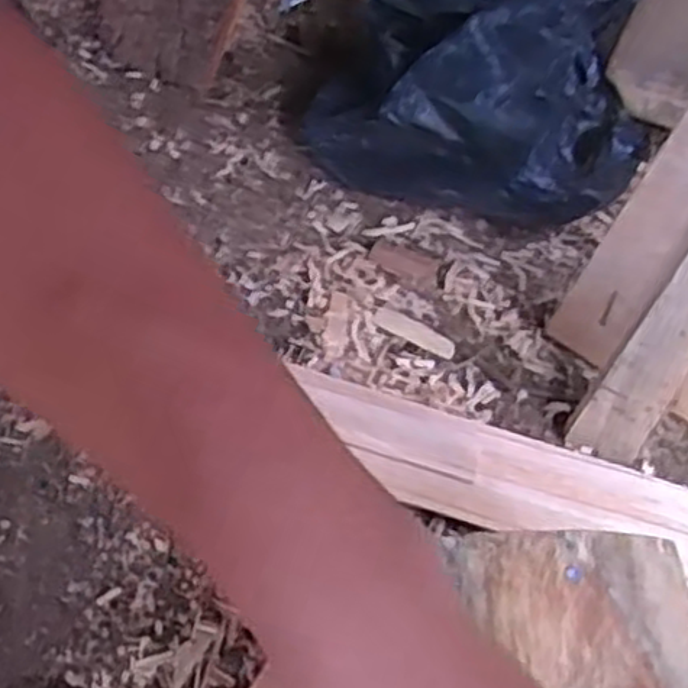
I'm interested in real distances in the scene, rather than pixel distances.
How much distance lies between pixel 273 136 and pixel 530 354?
0.749 feet

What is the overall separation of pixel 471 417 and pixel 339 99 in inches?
9.09

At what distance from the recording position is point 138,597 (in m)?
0.453

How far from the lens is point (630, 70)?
2.049 feet

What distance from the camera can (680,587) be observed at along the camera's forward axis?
376 mm

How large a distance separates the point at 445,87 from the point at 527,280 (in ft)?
0.411

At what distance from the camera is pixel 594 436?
0.520 metres

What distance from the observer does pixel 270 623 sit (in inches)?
8.67

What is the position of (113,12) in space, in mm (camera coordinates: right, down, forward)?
(-159, -230, 648)

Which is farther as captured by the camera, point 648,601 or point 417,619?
point 648,601

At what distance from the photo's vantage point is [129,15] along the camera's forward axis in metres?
0.640

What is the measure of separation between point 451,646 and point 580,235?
0.409 m

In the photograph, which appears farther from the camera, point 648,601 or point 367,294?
point 367,294

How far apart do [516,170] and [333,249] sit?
123mm

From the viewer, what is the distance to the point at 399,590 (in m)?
0.224

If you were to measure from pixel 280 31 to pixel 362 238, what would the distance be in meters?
0.216

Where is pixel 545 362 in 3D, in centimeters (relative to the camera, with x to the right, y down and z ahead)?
(11.0, 1.0, 54.4)

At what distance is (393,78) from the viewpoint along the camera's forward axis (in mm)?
606

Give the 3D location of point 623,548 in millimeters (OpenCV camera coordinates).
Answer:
(103, 75, 373)

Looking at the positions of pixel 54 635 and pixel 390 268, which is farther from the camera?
pixel 390 268

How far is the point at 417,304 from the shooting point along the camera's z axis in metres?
0.562

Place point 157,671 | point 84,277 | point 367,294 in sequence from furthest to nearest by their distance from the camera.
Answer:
point 367,294 > point 157,671 > point 84,277

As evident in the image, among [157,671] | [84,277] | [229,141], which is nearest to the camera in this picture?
[84,277]
